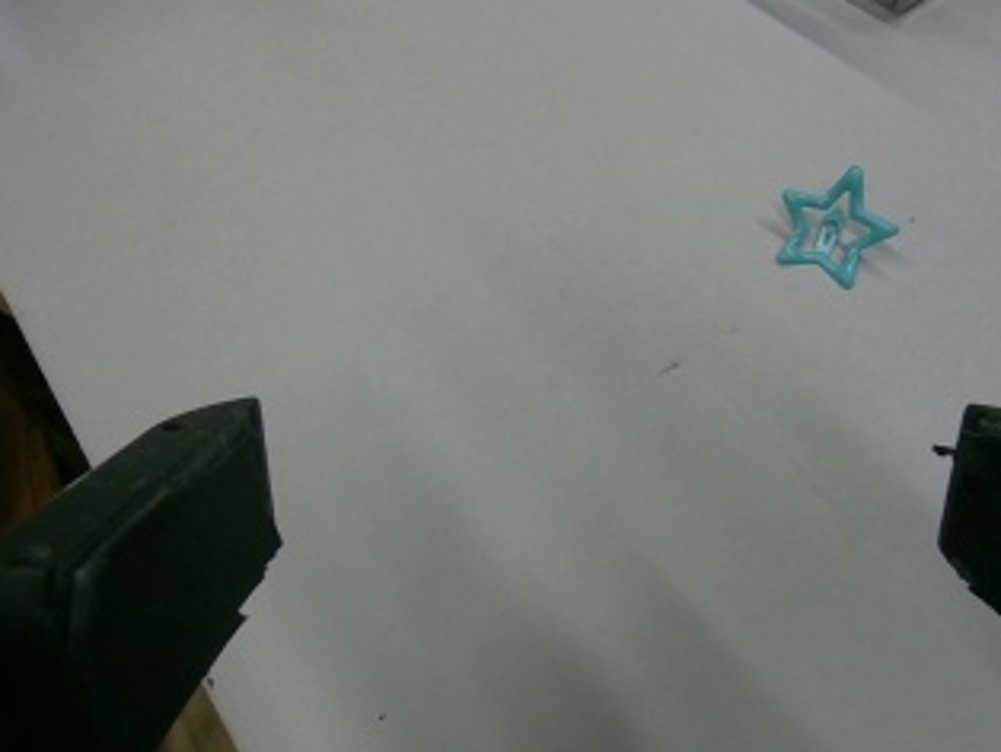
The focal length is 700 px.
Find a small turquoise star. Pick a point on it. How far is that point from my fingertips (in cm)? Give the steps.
Where the fingertips would meet: at (602, 421), depth ≈ 11.2 cm
Small turquoise star: at (878, 231), depth ≈ 18.1 cm
Forward = object depth - fingertip depth = 18.1 - 11.2 = 6.9 cm
Right of the fingertips ≈ 7.8 cm
Down from the fingertips ≈ -4.6 cm
Total distance = √(forward² + right² + down²) = √(6.9² + 7.8² + (-4.6)²) = 11.4 cm
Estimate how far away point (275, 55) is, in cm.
22.7
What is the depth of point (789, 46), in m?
0.218
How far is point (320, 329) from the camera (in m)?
0.177
